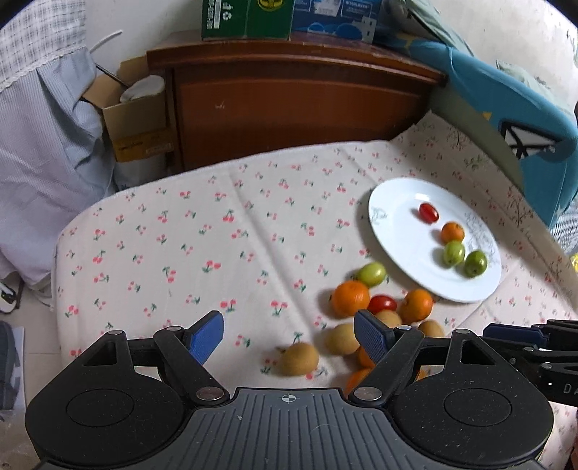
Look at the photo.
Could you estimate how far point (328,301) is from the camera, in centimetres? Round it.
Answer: Roughly 24 cm.
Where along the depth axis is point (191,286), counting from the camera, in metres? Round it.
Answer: That's 0.23 m.
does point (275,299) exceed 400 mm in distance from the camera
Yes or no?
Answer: No
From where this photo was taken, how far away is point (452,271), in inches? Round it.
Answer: 11 in from the camera.
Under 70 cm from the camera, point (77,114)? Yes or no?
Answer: Yes
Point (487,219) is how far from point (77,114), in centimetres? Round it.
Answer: Around 72 cm.
